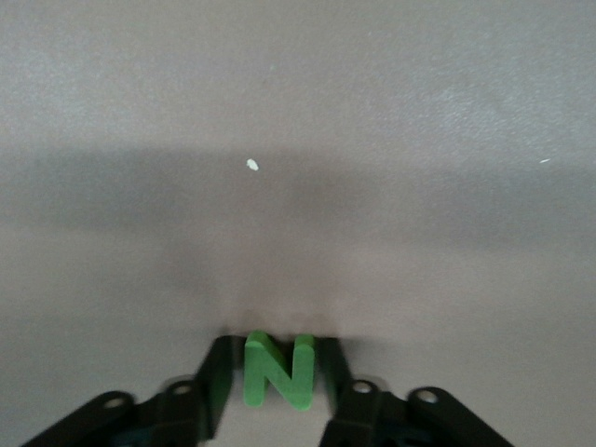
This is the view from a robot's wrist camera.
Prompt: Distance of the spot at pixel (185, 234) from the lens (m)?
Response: 0.148

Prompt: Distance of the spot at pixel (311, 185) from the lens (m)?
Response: 0.141

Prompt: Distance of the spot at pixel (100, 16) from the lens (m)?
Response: 0.132

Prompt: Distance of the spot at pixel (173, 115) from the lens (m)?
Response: 0.138

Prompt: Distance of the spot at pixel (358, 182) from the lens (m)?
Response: 0.140

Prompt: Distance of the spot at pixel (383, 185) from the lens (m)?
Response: 0.140

